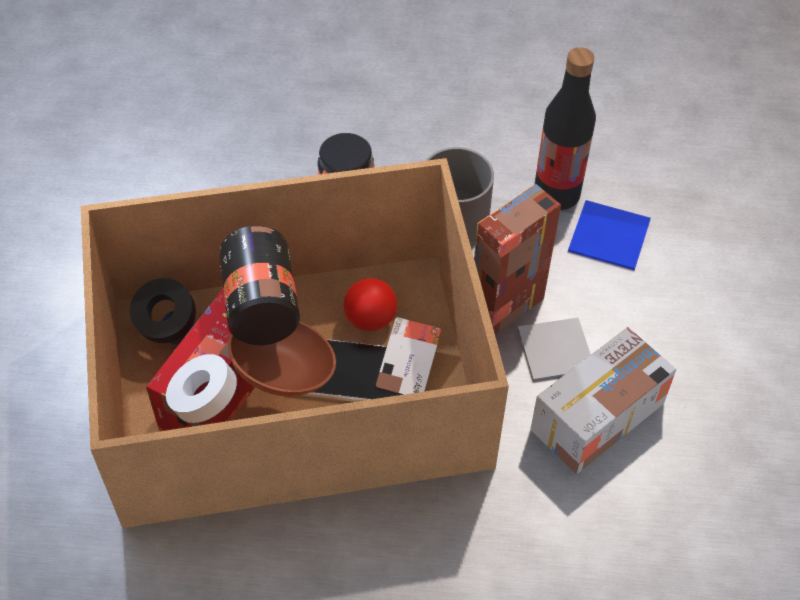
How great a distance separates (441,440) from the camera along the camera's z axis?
1.247 metres

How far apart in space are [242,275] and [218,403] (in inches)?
5.26

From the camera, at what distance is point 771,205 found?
154.1 centimetres

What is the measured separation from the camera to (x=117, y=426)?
50.78 inches

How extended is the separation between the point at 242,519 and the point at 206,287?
30.4 cm

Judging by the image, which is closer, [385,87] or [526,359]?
[526,359]

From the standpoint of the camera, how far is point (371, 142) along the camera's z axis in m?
1.596

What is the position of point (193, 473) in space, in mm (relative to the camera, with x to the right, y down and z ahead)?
(-204, 172, 1209)

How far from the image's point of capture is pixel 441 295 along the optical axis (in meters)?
1.451

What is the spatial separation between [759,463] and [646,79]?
1.937 feet

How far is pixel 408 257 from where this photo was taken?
147.5 centimetres

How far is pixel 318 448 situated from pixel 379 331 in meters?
0.240

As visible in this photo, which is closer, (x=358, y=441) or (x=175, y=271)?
(x=358, y=441)

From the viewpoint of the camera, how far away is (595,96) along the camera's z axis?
1.649 meters

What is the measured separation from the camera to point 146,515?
126.3cm

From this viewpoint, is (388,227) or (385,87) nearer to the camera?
(388,227)

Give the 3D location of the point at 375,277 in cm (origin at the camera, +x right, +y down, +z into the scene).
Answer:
(-2.9, -2.7, 146.5)
